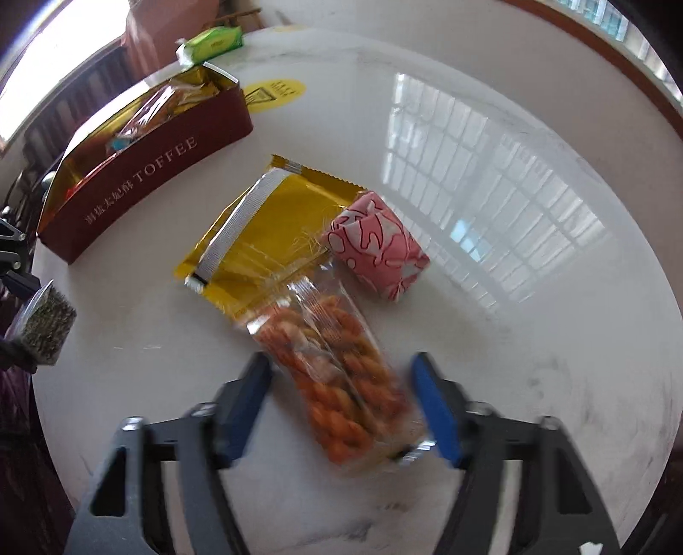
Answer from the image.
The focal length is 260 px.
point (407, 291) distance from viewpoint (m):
0.135
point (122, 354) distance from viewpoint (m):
0.119
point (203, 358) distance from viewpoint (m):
0.120
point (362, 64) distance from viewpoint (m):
0.272
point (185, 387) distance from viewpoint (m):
0.113
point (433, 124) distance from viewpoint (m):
0.202
